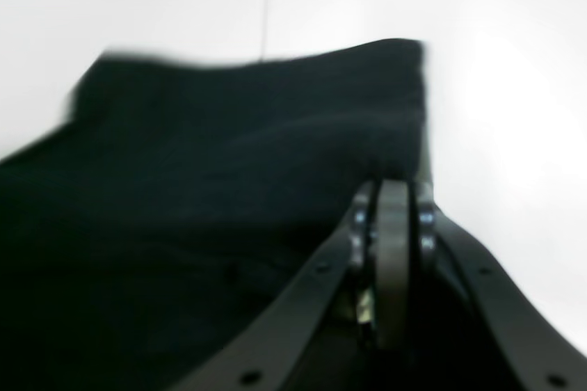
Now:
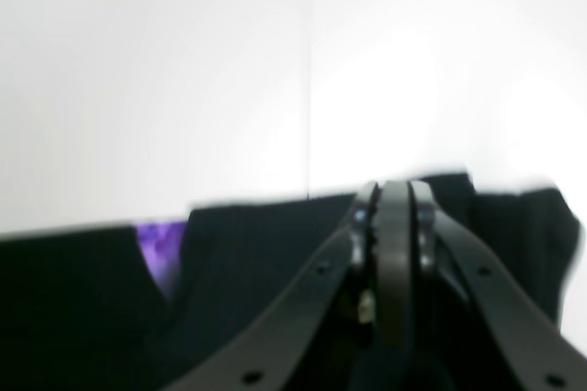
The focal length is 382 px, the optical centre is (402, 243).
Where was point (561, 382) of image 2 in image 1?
on the gripper
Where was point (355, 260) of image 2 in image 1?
on the gripper
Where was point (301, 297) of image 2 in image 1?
on the gripper
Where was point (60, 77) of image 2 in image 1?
out of view
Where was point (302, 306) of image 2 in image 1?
on the gripper
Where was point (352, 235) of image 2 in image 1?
on the gripper
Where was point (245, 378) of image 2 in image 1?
on the gripper
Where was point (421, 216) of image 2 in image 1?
on the gripper
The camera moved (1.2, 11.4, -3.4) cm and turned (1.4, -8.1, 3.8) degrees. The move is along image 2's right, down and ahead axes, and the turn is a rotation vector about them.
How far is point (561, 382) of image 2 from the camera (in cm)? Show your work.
Match in image 1: it moves with the camera, so can't triangulate
Depth ≈ 5.8 cm
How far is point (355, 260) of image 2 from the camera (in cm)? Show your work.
Match in image 1: it moves with the camera, so can't triangulate
Depth ≈ 9.0 cm
